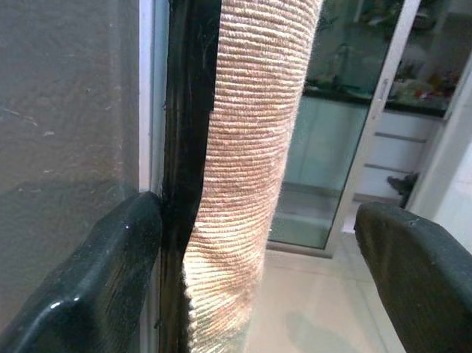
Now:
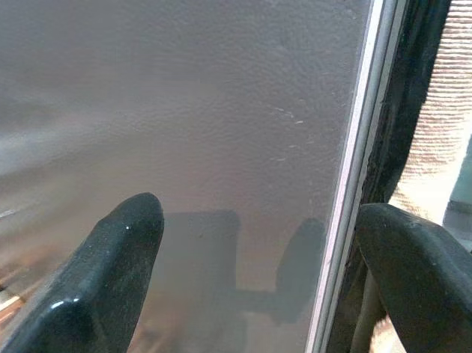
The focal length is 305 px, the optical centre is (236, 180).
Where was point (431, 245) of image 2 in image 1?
on the gripper
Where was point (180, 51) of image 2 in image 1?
out of view
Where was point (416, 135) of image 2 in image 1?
[204, 169]
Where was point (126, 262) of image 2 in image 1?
on the gripper
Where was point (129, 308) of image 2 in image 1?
on the gripper
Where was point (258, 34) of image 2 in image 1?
out of view
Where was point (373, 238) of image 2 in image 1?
on the gripper
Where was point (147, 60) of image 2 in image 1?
out of view
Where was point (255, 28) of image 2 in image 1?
out of view
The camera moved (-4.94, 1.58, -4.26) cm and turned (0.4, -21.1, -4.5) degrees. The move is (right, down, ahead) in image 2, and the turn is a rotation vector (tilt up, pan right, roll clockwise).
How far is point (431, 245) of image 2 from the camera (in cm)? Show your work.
In image 1: it moves with the camera, so can't triangulate
Estimated depth ≈ 6.9 cm
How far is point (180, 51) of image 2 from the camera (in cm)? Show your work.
In image 1: out of view, so can't triangulate
Estimated depth ≈ 15.0 cm
